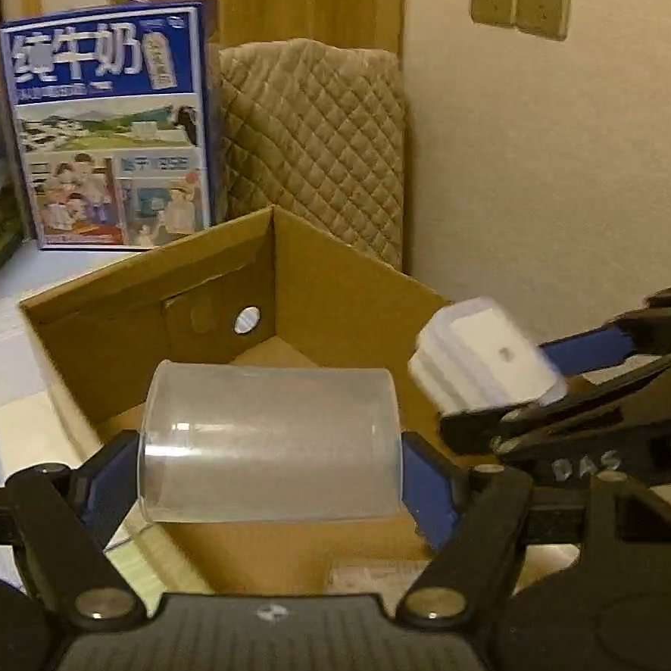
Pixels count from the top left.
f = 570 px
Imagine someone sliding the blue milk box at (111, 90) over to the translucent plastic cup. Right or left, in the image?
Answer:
Right
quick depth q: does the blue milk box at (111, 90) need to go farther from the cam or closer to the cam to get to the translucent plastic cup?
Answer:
Closer
